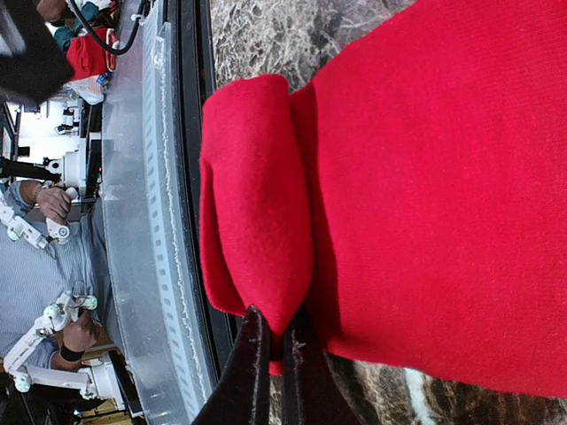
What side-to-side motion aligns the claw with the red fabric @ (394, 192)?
Right 2.5 cm.
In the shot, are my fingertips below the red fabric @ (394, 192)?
Yes.
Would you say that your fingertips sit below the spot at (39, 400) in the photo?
No.
